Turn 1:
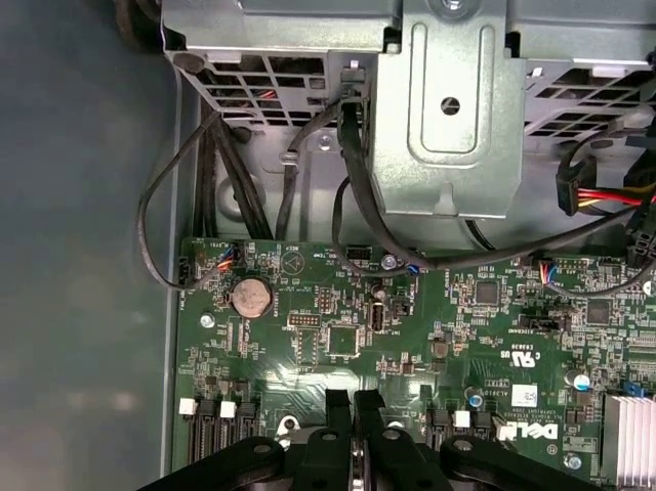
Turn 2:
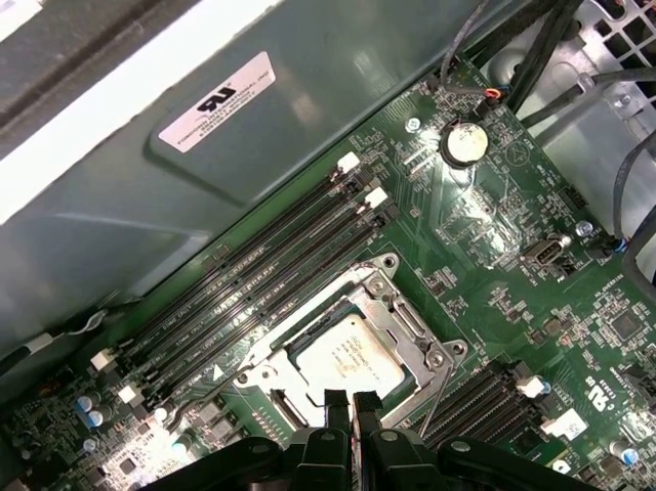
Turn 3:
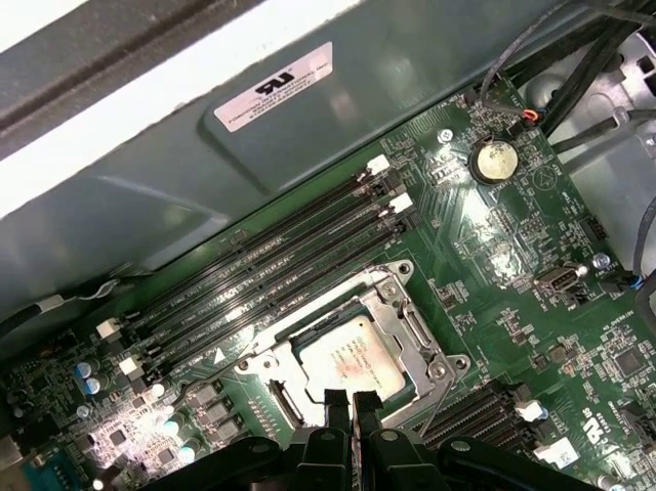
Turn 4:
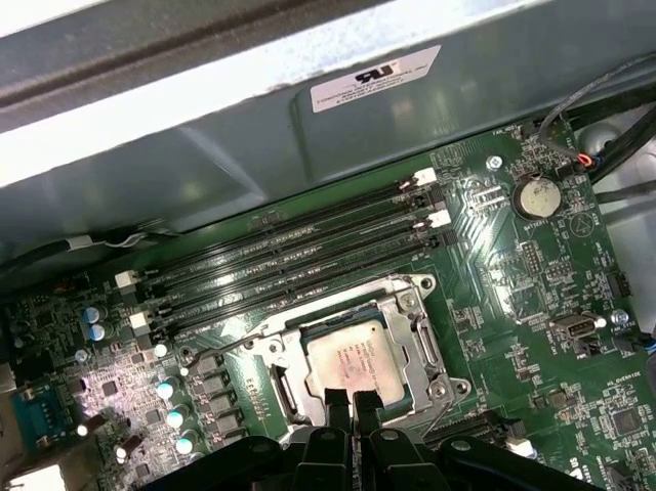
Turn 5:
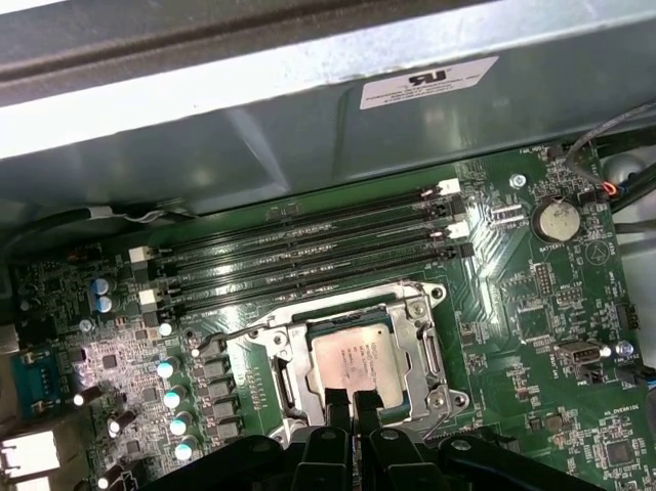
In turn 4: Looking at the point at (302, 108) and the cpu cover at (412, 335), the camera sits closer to the point at (302, 108).
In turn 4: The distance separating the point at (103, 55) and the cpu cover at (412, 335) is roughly 17.4 cm.
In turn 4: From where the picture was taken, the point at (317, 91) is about 9.0 cm away.
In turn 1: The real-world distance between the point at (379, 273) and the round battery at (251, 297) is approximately 6.6 cm.
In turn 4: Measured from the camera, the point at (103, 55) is 5.4 cm away.
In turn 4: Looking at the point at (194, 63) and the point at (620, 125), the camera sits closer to the point at (194, 63).
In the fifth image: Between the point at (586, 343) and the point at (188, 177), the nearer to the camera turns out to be the point at (188, 177).
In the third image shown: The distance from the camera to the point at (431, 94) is 19.4 cm.
